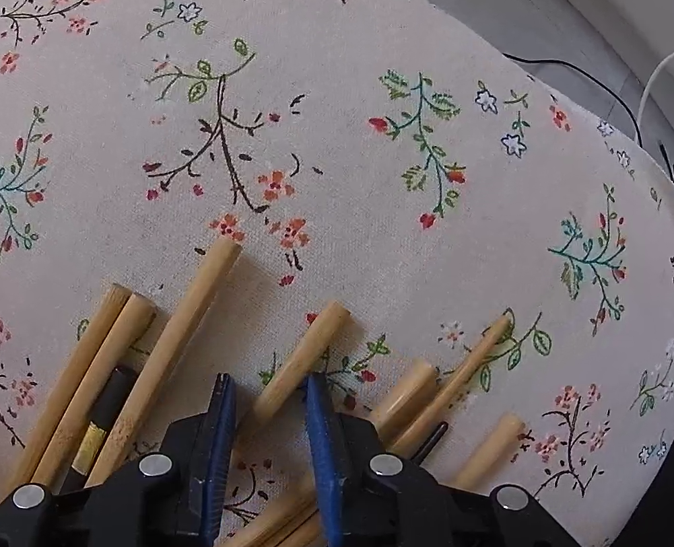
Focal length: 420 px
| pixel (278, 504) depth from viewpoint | 12.0 centimeters. |
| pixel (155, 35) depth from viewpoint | 12.0 centimeters. |
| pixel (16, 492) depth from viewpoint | 5.5 centimeters. |
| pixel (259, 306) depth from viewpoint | 12.2 centimeters. |
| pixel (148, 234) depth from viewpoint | 11.8 centimeters. |
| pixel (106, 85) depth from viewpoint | 11.7 centimeters. |
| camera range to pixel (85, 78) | 11.6 centimeters. |
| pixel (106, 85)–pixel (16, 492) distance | 12.8 centimeters. |
